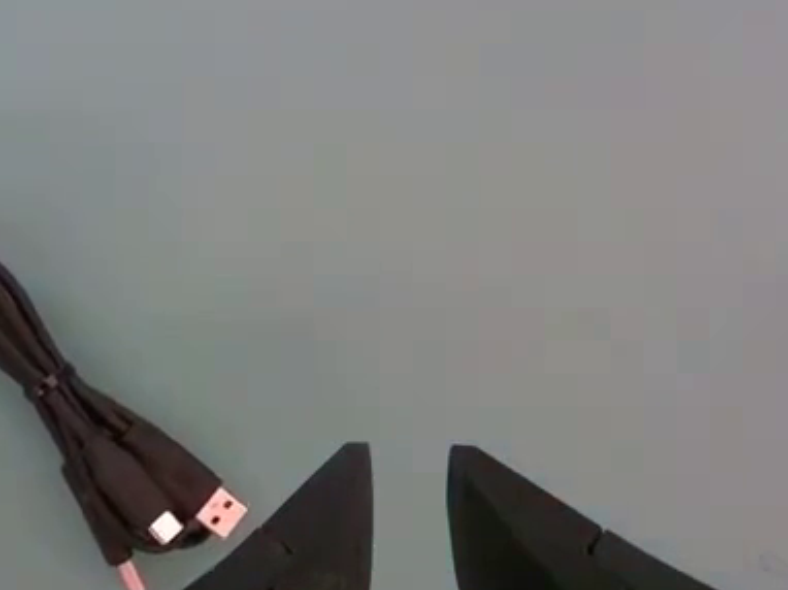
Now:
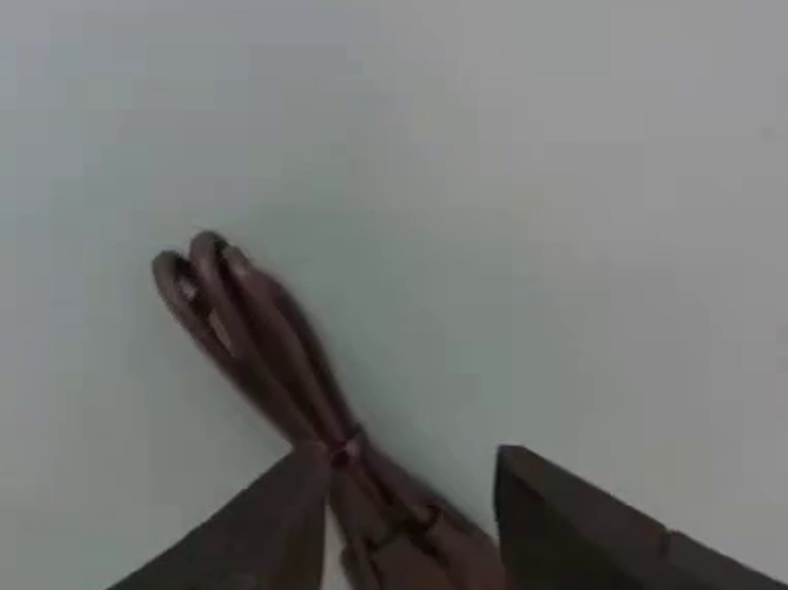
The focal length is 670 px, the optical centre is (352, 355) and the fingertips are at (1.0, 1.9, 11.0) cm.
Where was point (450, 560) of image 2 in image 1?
[145, 457]
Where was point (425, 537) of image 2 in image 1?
[123, 440]
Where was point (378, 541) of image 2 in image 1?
[85, 439]
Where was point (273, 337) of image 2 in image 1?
out of view
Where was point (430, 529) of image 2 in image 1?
[126, 434]
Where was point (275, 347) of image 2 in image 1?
out of view
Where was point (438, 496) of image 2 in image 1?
[132, 411]
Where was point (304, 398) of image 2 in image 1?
[19, 343]
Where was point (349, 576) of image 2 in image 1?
[69, 481]
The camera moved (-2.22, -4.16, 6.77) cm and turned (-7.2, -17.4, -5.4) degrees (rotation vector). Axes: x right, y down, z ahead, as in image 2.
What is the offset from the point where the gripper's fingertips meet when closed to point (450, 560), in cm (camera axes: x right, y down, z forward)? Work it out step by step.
Same point in image 1: (145, 457)
Lens distortion: small
Without the rotation = (145, 457) rotated by (7.2, 17.4, 5.4) degrees = (351, 359)
Disparity in y = 359 - 560 = -201 px
Pixels from centre = 359 - 355 = 4 px
Depth = (focal length * move down - pixels from centre * move ahead) / disparity = (670 * (-4.16) - 4 * 6.77) / (-201) = (-2787.2 - 27.08) / (-201) = -2814.28 / (-201) = 14.0 cm
Right of the camera = (x - centre x) * depth / focal length = (450 - 352) * 14.0 / 670 = 2.0 cm
Down from the camera = (y - centre y) * depth / focal length = (560 - 355) * 14.0 / 670 = 4.3 cm
Offset = (right, down, depth) - fingertips = (2.0, 4.3, 14.0) - (1.0, 1.9, 11.0) = (1.0, 2.4, 3.0) cm
Between the fingers? no
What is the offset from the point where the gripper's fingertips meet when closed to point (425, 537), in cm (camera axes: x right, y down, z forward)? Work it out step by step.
Same point in image 1: (123, 440)
Lens distortion: small
Without the rotation = (123, 440) rotated by (7.2, 17.4, 5.4) degrees = (333, 341)
Disparity in y = 341 - 537 = -196 px
Pixels from centre = 341 - 355 = -14 px
Depth = (focal length * move down - pixels from centre * move ahead) / disparity = (670 * (-4.16) - (-14) * 6.77) / (-196) = (-2787.2 - (-94.78)) / (-196) = -2692.42 / (-196) = 13.7 cm
Right of the camera = (x - centre x) * depth / focal length = (425 - 352) * 13.7 / 670 = 1.5 cm
Down from the camera = (y - centre y) * depth / focal length = (537 - 355) * 13.7 / 670 = 3.7 cm
Offset = (right, down, depth) - fingertips = (1.5, 3.7, 13.7) - (1.0, 1.9, 11.0) = (0.5, 1.8, 2.7) cm
Between the fingers? no
